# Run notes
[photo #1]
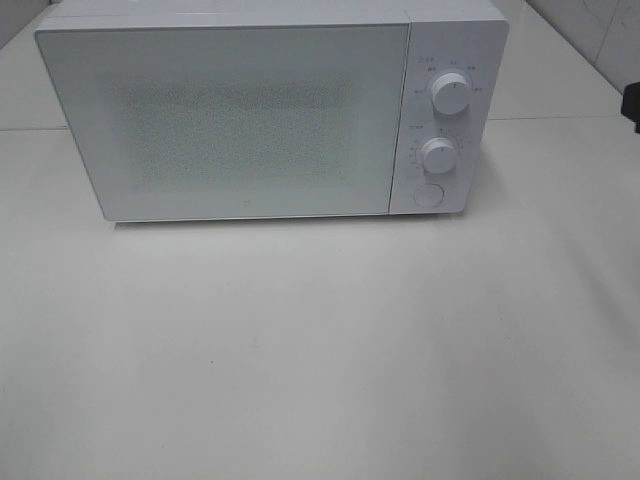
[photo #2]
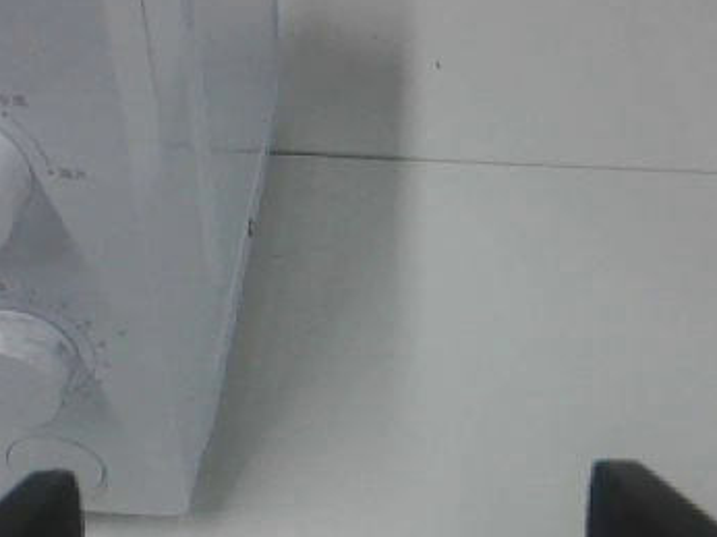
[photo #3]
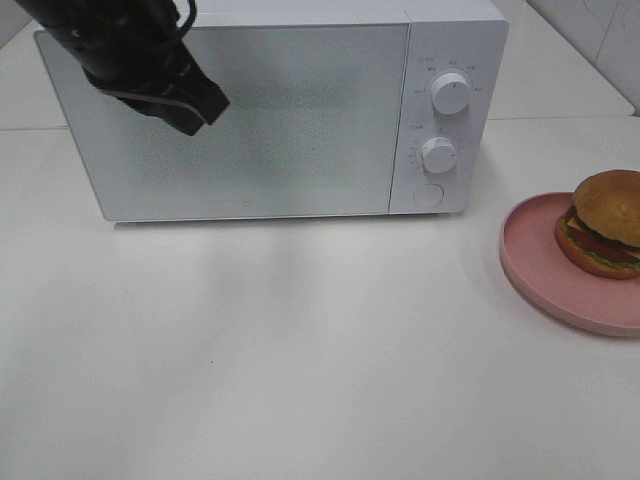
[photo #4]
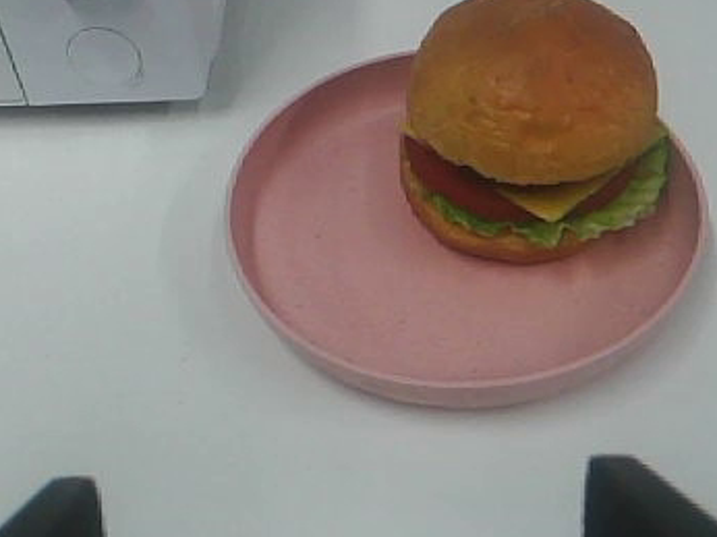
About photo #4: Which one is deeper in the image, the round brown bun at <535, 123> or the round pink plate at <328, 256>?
the round pink plate
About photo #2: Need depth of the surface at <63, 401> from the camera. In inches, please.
13 inches
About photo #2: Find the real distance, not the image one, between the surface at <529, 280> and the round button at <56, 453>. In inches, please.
10 inches
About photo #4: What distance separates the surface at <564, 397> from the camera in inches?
17 inches
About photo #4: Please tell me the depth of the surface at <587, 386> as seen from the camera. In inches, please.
17 inches
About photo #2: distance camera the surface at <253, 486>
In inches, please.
17 inches
